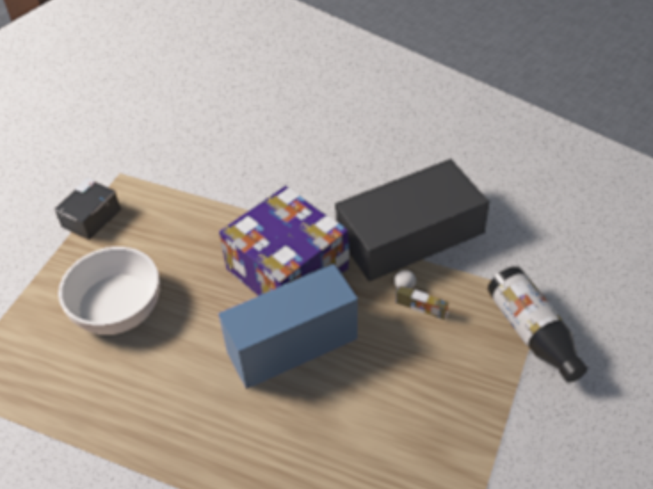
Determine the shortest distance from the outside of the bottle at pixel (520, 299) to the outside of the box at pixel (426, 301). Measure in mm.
Approximately 52 mm.

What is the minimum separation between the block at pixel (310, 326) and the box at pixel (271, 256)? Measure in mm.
Approximately 10 mm.

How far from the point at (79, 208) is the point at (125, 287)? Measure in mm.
Approximately 135 mm.

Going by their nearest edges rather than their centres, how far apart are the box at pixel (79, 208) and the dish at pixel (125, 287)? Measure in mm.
Approximately 63 mm.

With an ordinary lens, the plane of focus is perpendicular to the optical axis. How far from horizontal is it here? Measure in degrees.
Approximately 41 degrees.

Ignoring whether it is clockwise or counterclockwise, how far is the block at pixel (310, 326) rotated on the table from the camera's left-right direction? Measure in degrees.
Approximately 27 degrees.

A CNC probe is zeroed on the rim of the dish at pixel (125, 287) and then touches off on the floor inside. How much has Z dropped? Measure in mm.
Approximately 38 mm.

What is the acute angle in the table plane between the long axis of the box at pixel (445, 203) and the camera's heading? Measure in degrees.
Approximately 66 degrees.

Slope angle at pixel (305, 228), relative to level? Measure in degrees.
Approximately 0 degrees.

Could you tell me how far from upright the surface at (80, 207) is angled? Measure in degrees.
Approximately 89 degrees.

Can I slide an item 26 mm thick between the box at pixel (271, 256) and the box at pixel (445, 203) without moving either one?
No.

